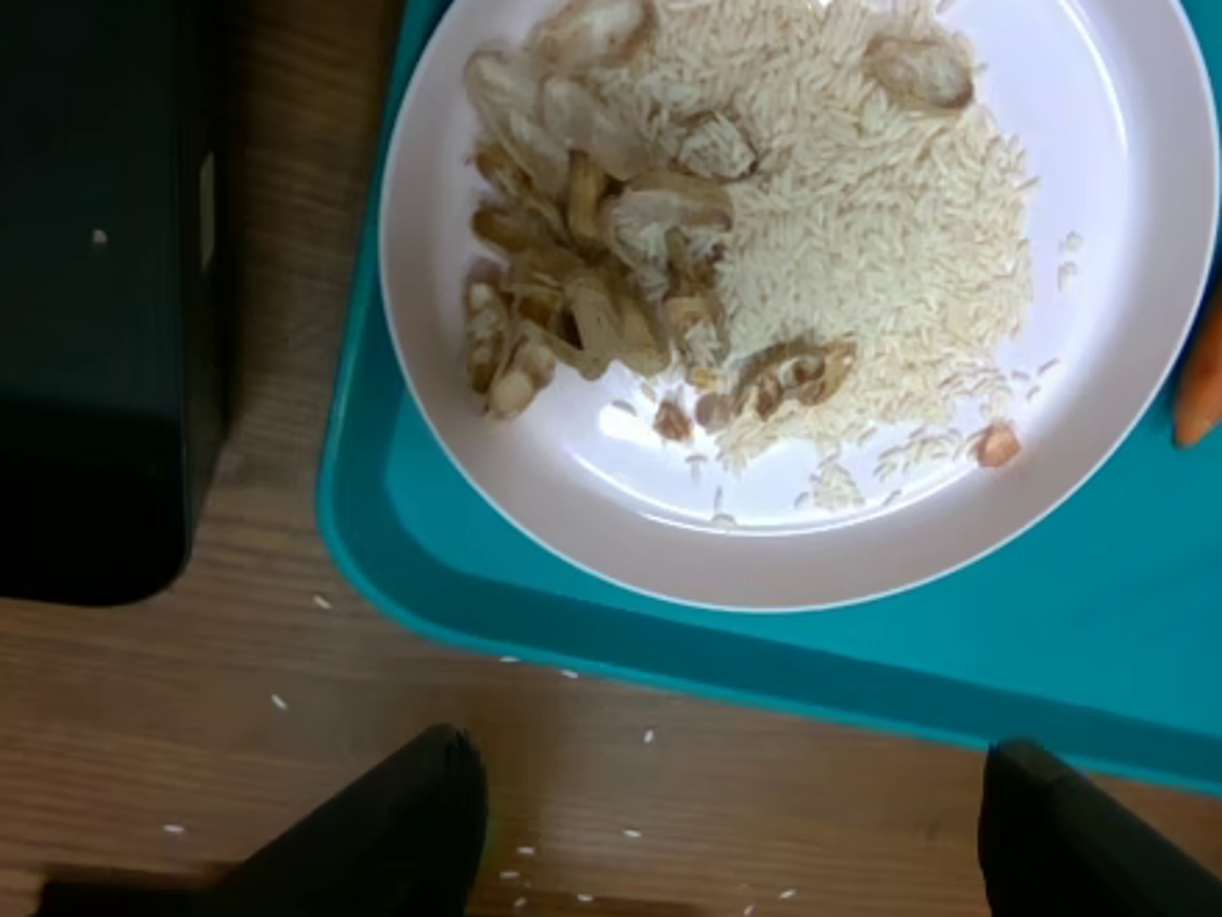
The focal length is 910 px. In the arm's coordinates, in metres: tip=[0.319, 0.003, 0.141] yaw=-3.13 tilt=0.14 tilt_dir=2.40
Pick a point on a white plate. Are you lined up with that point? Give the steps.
White plate: at (1070, 15)
Spot straight below the gripper: (677, 312)
Offset right in the image: about 0.086 m
Offset up in the image: about 0.059 m
Image right, in the arm's axes = (cos(yaw), sin(yaw)) = (cos(-3.13), sin(-3.13)) = (-1.000, -0.012)
Image up, in the arm's axes = (-sin(yaw), cos(yaw)) = (0.012, -1.000)
Move = offset right * image right + offset up * image up = 0.086 * (-1.000, -0.012) + 0.059 * (0.012, -1.000) = (-0.085, -0.060) m
Target = tip + move = (0.319, 0.003) + (-0.085, -0.060) = (0.234, -0.057) m
Length of the move = sqrt((-0.085)^2 + (-0.060)^2) = 0.104 m
Lined up (within 0.02 m)? 0.104 >= 0.02, so no
